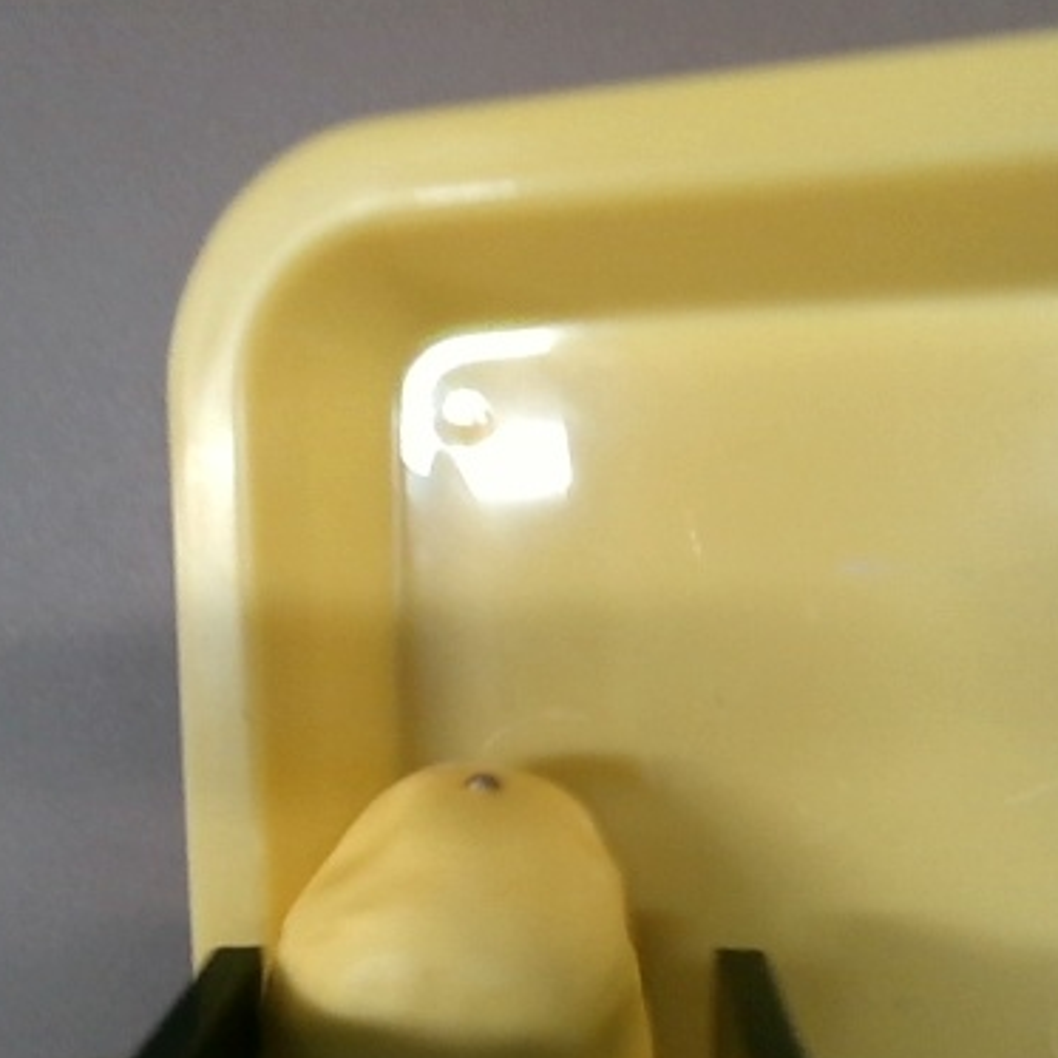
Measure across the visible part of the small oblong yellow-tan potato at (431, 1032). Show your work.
Real size ≈ 5.3 cm
Endpoints: (262, 1032), (650, 1032)
Apparent size = 650 - 262 = 388 px
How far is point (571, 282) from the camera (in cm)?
17.3
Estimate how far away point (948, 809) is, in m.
0.169
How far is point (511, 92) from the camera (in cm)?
18.2
